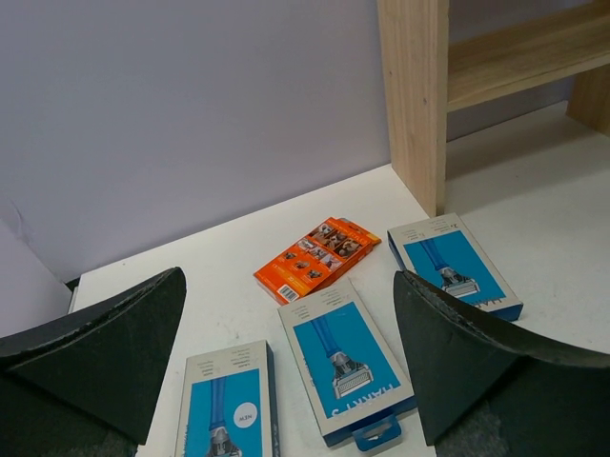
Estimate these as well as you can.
The segment joining the orange pack located at (x=318, y=258) and pixel (x=576, y=62) has a length of four hundred forty-three millimetres.
In this image, the depth of pixel (x=281, y=141) is roughly six hundred ninety-three millimetres.
The distance from the camera to pixel (x=576, y=62) comes out to four hundred ninety-three millimetres.
